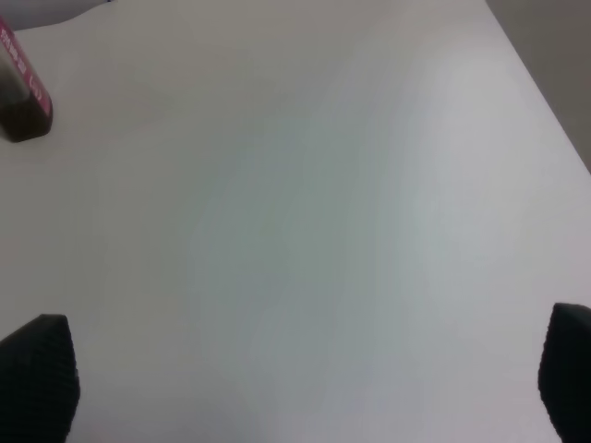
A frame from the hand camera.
Euclidean pixel x=165, y=365–pixel x=391, y=70 (millimetres): 339
depth reading for pixel x=165, y=365 (millimetres): 357
pixel x=11, y=59 distance to camera (millimetres): 445
further back: pixel x=558, y=289 or pixel x=16, y=64: pixel x=16, y=64
pixel x=252, y=381 camera range (millimetres): 349
shallower of pixel x=386, y=361 and pixel x=391, y=70: pixel x=386, y=361
estimated 3D distance, pixel x=252, y=381 to pixel x=386, y=361 (millimetres): 84
